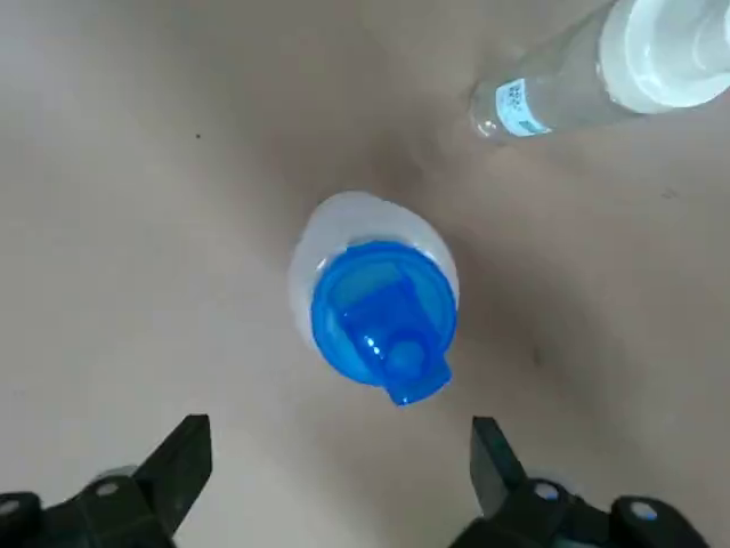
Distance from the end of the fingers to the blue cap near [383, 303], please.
0.049 m.
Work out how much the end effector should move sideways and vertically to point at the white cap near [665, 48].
Right: 0.131 m, up: 0.142 m.
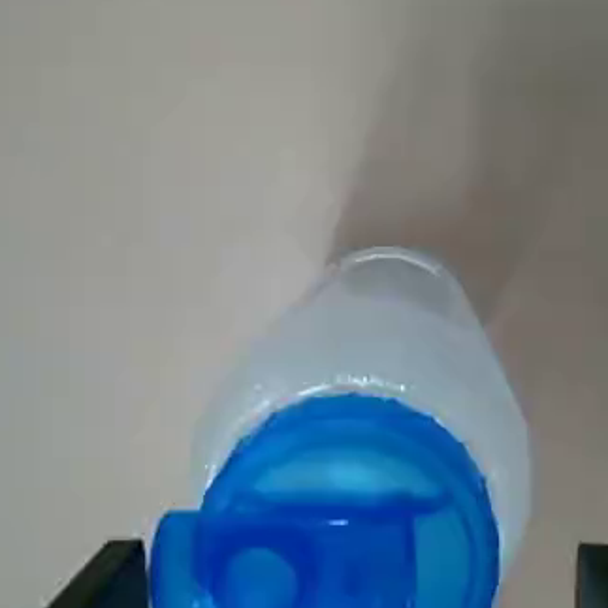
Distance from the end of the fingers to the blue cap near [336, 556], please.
0.022 m.
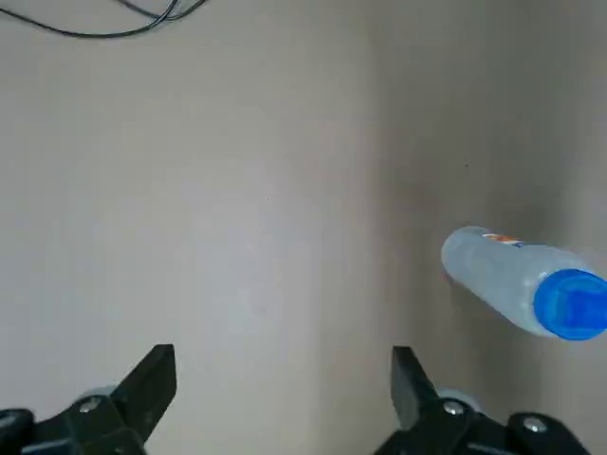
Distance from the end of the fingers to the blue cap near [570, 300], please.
0.288 m.
